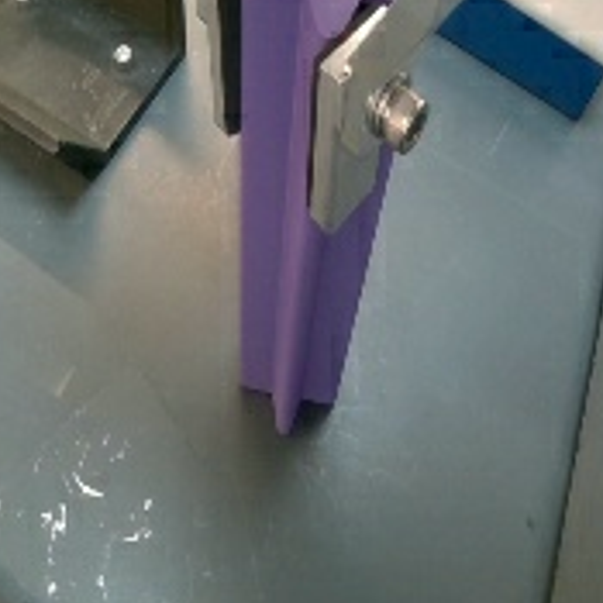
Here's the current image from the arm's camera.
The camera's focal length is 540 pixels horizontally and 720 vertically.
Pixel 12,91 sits 27.2 cm from the camera.
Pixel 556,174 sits 31.1 cm from the camera.
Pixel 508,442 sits 24.7 cm from the camera.
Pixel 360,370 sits 25.1 cm from the camera.
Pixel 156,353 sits 24.2 cm from the camera.
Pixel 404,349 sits 25.8 cm from the camera.
